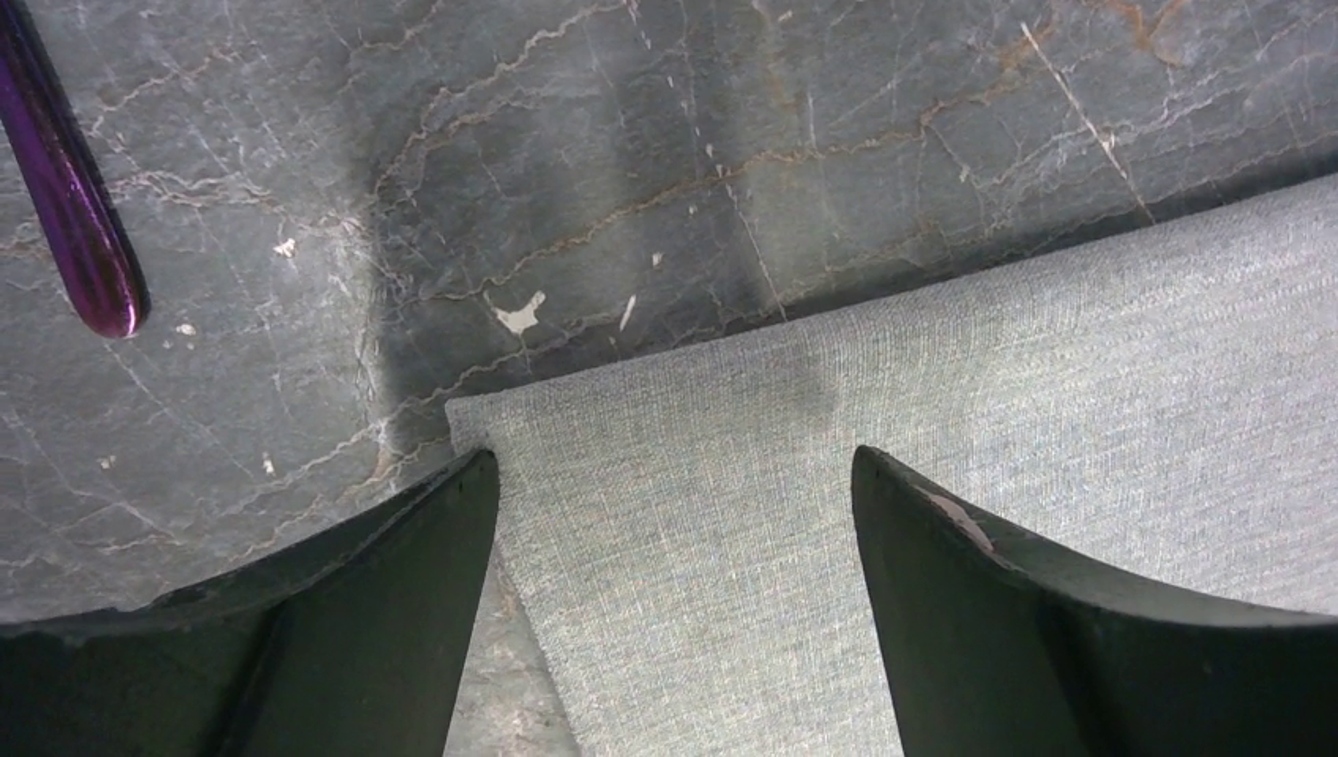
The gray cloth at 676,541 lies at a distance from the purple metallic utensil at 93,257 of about 13.4 cm.
